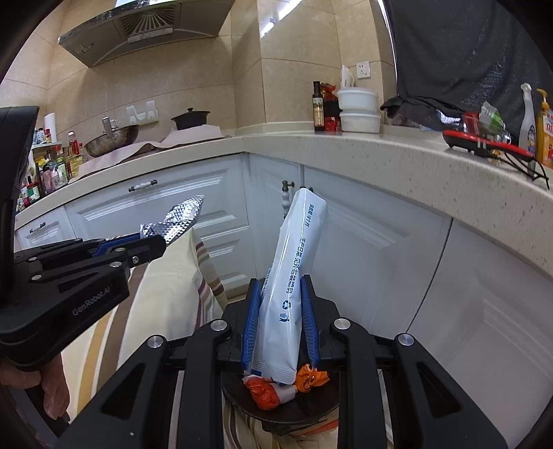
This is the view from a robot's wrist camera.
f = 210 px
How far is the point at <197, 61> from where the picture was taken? 0.919 m
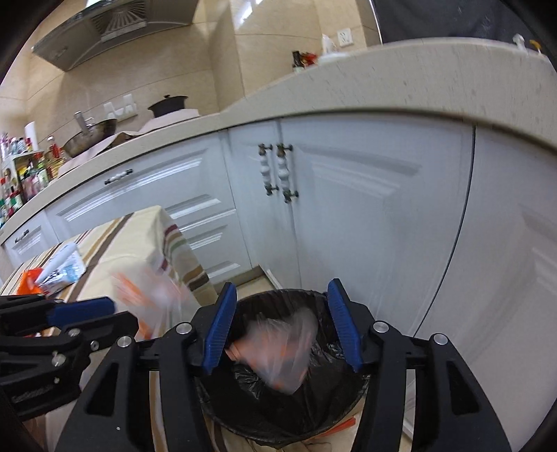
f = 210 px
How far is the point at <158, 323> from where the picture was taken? 0.211 m
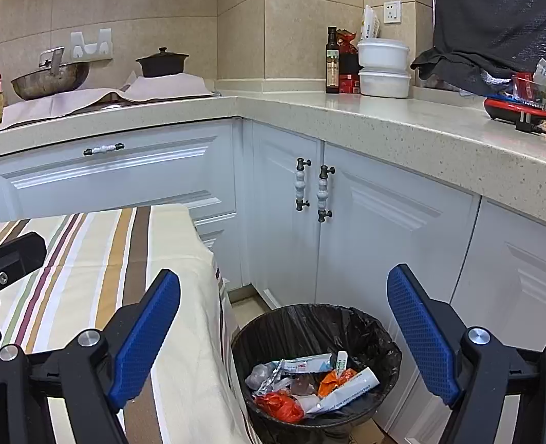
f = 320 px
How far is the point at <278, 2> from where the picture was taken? 0.867 m
